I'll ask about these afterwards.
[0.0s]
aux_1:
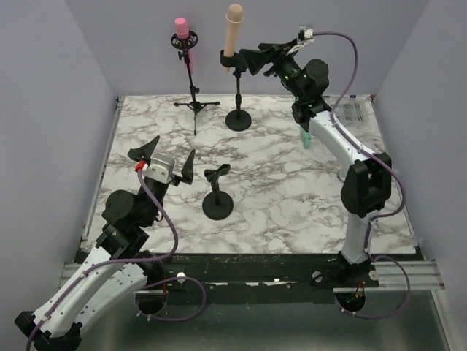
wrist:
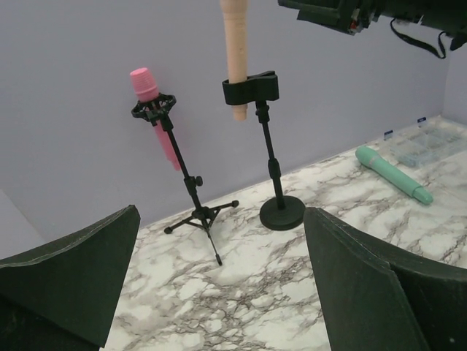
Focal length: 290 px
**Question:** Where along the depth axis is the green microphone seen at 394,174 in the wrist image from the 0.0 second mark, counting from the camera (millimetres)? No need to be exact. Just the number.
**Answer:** 664

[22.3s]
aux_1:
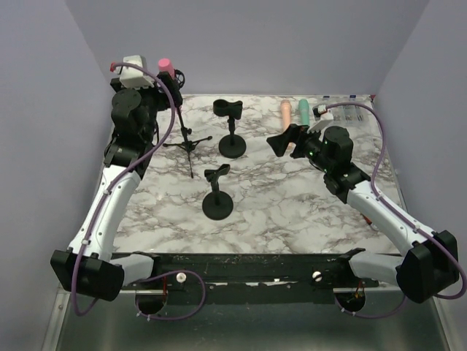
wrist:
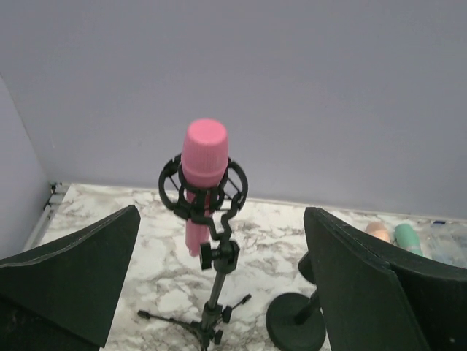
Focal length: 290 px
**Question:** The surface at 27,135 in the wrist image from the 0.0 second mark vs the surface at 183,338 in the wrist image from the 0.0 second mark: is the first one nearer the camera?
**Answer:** no

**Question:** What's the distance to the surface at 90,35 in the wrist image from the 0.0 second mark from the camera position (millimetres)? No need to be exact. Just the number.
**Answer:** 539

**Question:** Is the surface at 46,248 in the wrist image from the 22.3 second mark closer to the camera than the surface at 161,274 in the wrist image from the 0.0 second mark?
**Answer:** yes

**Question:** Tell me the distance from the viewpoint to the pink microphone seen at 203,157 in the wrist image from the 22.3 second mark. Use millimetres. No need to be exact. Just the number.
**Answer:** 255

